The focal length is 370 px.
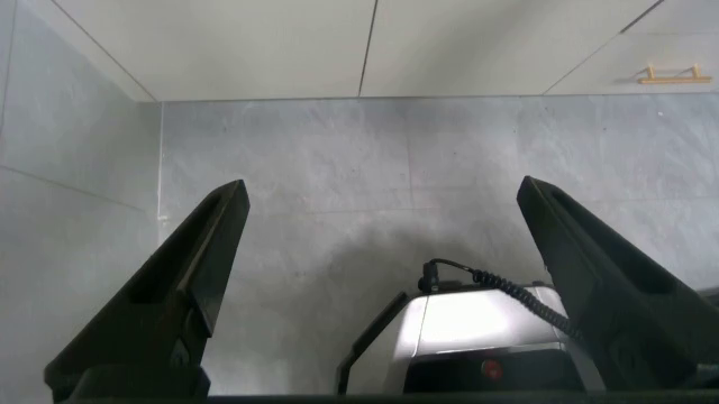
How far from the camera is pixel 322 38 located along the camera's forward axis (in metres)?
0.556

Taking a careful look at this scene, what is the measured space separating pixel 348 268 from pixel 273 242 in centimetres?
17.0

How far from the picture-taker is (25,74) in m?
0.443

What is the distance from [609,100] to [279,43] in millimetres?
873

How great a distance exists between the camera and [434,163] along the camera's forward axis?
84.6 cm

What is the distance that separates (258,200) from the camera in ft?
2.601

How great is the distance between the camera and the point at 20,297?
43.1 cm

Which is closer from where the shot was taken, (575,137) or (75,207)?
(75,207)

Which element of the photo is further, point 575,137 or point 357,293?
point 575,137

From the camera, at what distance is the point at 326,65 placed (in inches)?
24.77

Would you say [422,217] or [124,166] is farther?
[422,217]

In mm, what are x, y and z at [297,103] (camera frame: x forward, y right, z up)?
(838, -136, 225)

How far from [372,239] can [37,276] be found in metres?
0.556

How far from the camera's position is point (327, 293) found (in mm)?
777

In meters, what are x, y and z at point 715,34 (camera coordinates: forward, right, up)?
(0.633, 0.622, 0.290)

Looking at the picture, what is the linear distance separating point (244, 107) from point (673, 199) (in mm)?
1087

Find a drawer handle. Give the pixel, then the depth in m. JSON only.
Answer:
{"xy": [674, 80], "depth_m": 0.749}

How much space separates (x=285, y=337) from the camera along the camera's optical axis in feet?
2.483
